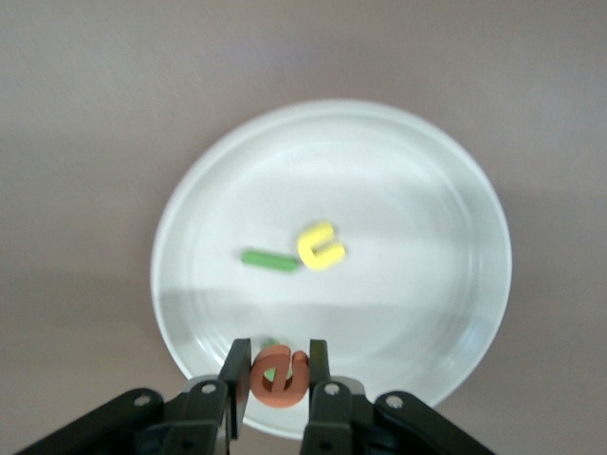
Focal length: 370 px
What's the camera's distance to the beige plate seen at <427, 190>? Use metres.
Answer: 0.204
